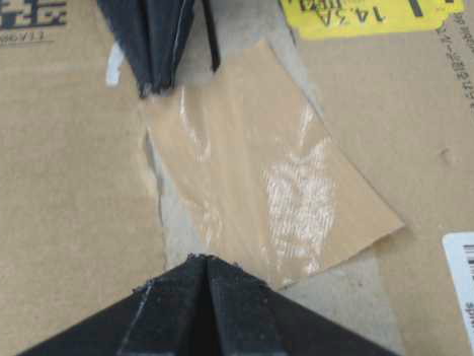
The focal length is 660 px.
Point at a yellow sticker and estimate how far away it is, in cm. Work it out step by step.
Position in the image: (319, 19)
Edges: (288, 19), (445, 19)
Size in pixels = 445 - 288 = 157 px
True size ≈ 5.3 cm
Depth = focal length × true size / size in pixels = 660 × 5.3 / 157 = 22.3 cm
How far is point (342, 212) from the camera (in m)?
0.18
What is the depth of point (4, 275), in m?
0.18
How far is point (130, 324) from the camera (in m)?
0.11
